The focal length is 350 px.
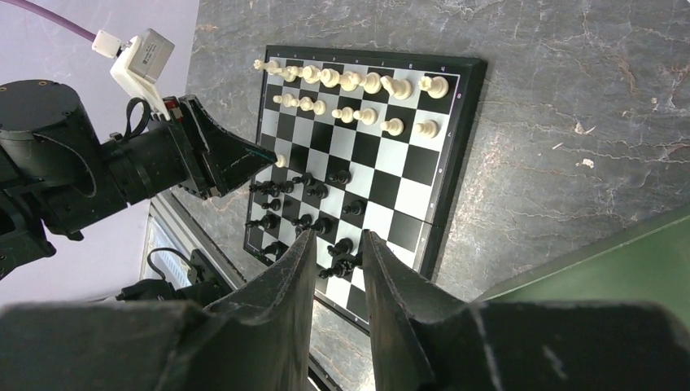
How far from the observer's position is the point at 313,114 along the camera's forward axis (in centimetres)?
39.8

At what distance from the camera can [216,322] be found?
0.132 feet

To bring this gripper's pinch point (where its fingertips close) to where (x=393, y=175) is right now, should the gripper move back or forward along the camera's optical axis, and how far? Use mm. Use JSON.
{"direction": "forward", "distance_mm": 187}

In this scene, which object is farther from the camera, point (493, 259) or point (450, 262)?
point (450, 262)

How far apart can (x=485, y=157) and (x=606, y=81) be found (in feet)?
0.311

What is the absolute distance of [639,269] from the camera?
23.3 centimetres

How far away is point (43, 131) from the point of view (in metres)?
0.230

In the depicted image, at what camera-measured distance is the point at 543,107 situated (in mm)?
263

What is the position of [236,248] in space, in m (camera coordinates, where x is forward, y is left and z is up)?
(0.558, 0.170, -0.084)

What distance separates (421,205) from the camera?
1.048 ft

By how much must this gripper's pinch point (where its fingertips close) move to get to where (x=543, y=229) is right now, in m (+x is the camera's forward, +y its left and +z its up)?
(0.121, -0.157, -0.008)

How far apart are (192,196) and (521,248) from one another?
0.557 m

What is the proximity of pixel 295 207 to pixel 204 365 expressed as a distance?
0.396 m

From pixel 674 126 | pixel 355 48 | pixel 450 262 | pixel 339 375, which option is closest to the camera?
pixel 674 126

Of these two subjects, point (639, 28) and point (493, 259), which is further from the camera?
point (493, 259)

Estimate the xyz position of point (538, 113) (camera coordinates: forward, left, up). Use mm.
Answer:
(266, -149, 63)

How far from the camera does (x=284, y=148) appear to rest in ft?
1.435

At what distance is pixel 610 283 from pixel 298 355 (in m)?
0.256

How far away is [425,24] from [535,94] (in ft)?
0.397

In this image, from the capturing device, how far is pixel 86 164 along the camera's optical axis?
10.48 inches

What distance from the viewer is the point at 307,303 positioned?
0.339 ft

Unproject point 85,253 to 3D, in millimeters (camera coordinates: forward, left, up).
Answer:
(729, 541, -121)

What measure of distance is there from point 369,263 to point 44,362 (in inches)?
3.55

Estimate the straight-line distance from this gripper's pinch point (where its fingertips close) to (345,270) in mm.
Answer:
235

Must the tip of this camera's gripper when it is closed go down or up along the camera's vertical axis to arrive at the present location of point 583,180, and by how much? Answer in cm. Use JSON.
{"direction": "up", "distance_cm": 2.9}

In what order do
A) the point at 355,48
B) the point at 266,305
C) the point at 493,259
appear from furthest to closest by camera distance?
1. the point at 355,48
2. the point at 493,259
3. the point at 266,305

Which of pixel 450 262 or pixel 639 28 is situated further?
pixel 450 262
